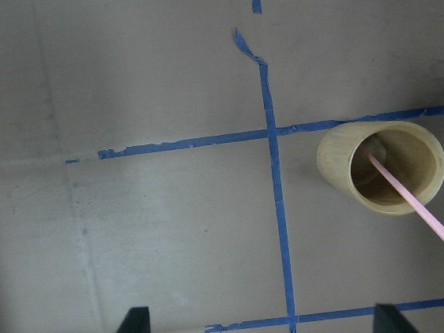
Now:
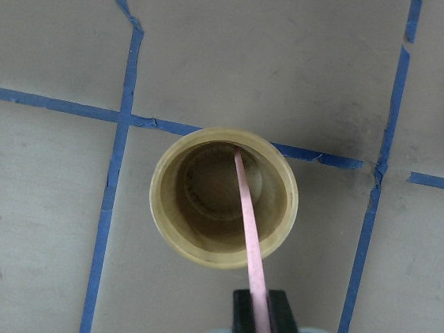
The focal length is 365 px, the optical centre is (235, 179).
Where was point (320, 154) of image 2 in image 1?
[424, 109]
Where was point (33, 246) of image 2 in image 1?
[236, 242]
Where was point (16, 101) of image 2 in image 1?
[194, 146]
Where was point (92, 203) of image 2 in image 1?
[268, 199]
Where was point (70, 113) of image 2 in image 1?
[233, 141]
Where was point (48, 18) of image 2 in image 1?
[197, 79]
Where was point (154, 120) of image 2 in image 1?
[294, 126]
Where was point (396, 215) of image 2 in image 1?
out of view
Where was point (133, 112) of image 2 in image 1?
[277, 126]
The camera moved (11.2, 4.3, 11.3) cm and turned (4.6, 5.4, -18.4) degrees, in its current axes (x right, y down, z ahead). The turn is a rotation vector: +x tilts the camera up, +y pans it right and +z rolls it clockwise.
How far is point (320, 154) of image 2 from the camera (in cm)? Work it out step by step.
Match in image 1: (424, 109)
Lens distortion: small
Corrected for the turn = (424, 109) rotated by (-4.6, -5.4, 18.4) degrees = (389, 195)
Shift in x = 389 − 320 = 69 px
Pixels from centre = 389 − 235 = 154 px
Depth = (focal length × move right − pixels from centre × move ahead) / shift = (365 × 11.2 − 154 × 11.3) / 69 = (4088 − 1740.2) / 69 = 2347.8 / 69 = 34.0 cm
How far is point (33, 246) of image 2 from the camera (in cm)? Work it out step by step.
Match in image 1: (236, 242)
Lens distortion: small
Corrected for the turn = (236, 242) rotated by (-4.6, -5.4, 18.4) degrees = (177, 264)
Shift in x = 177 − 33 = 144 px
Pixels from centre = 177 − 235 = -58 px
Depth = (focal length × move right − pixels from centre × move ahead) / shift = (365 × 11.2 − (-58) × 11.3) / 144 = (4088 − (-655.4)) / 144 = 4743.4 / 144 = 32.9 cm
